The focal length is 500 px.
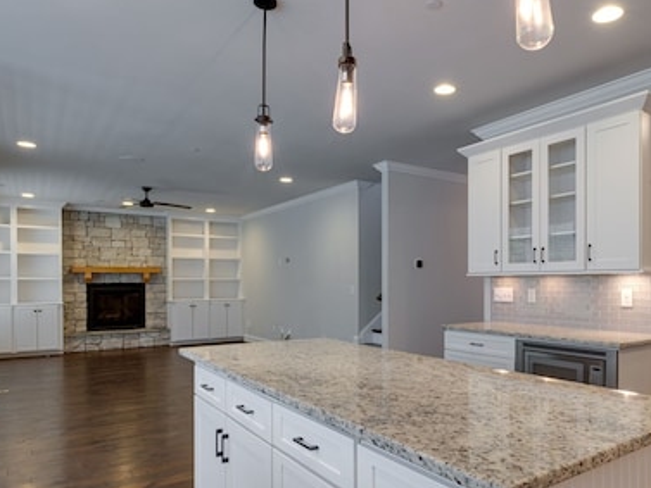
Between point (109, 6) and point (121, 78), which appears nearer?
point (109, 6)

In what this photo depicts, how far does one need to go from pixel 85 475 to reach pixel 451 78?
3.54 m

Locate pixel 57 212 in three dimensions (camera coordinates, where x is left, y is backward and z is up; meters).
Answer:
(4.53, -9.30, 0.50)

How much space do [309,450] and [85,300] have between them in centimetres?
922

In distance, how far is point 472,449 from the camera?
103 centimetres

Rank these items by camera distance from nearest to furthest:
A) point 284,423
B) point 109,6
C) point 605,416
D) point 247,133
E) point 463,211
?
point 605,416, point 284,423, point 109,6, point 247,133, point 463,211

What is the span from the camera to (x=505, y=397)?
150 cm

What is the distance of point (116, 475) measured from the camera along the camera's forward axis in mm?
3294

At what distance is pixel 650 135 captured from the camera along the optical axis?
3.11 metres

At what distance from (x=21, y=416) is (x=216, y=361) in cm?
357

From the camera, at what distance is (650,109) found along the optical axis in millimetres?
3087

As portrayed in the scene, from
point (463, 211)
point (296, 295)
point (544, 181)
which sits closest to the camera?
point (544, 181)

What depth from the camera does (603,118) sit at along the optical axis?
327 cm

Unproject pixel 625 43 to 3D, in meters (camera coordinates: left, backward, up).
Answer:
(-1.75, -2.84, 1.16)

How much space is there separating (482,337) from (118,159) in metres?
4.59

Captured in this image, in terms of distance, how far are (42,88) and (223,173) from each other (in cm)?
285

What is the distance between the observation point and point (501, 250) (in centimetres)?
398

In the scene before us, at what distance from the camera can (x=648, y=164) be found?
3.09 m

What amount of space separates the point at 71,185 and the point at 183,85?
4719 mm

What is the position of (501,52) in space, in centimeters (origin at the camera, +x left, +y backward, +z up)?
(-107, -303, 115)

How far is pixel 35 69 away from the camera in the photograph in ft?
11.9

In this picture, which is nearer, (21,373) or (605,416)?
(605,416)

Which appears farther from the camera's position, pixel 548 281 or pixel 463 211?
pixel 463 211
